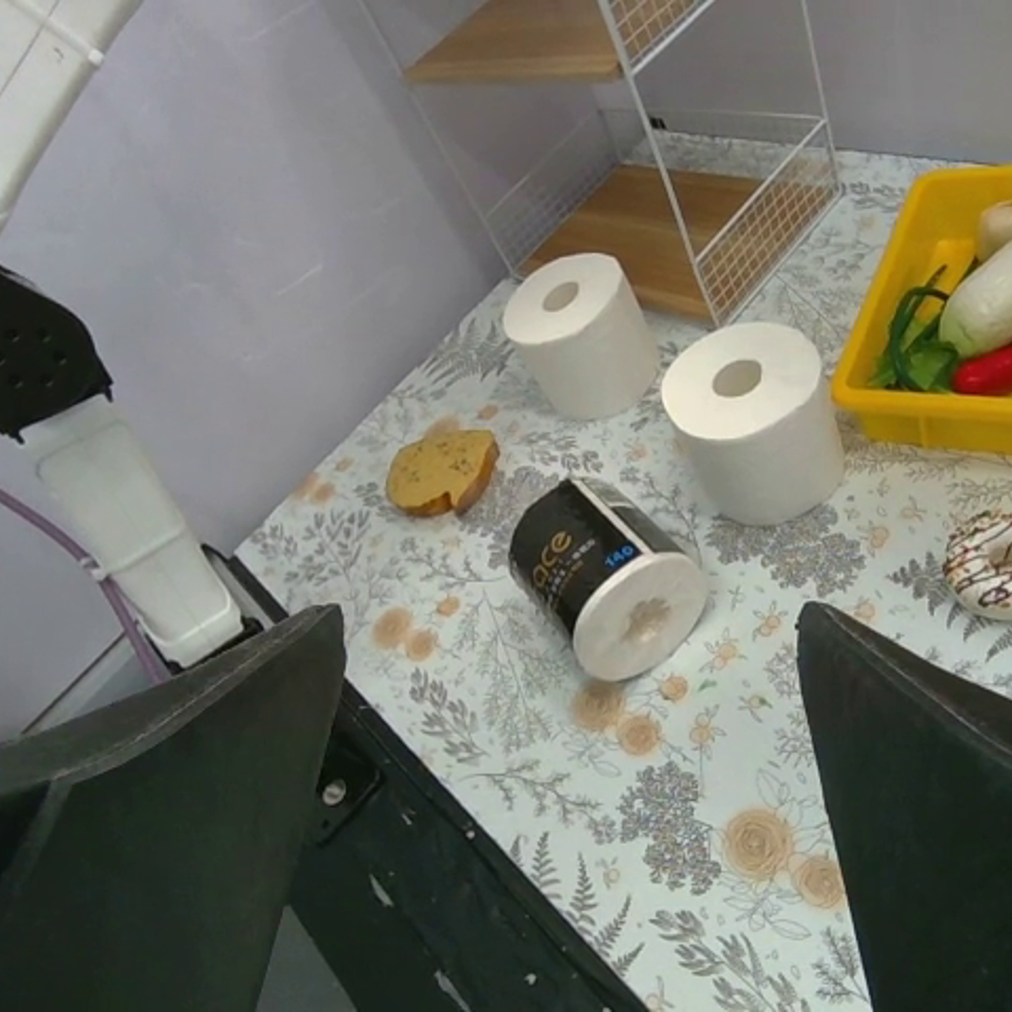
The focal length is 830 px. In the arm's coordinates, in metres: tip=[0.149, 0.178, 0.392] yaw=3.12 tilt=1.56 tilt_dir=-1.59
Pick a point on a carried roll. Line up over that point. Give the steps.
Carried roll: pixel (597, 563)
Spot straight below the gripper: (883, 983)
Error right in the image ≈ -0.110 m
Error up in the image ≈ 0.228 m
Image right, in the arm's axes = (cos(yaw), sin(yaw)) = (cos(3.12), sin(3.12)) = (-1.000, 0.022)
Image up, in the arm's axes = (-sin(yaw), cos(yaw)) = (-0.022, -1.000)
Move = error right × image right + error up × image up = -0.110 × (-1.000, 0.022) + 0.228 × (-0.022, -1.000) = (0.105, -0.230) m
Goal = tip + move = (0.149, 0.178) + (0.105, -0.230) = (0.254, -0.052) m
Distance to move = √(0.105² + (-0.230)²) = 0.253 m
Lined up before the move (within 0.02 m)? 0.253 ≥ 0.02, so no
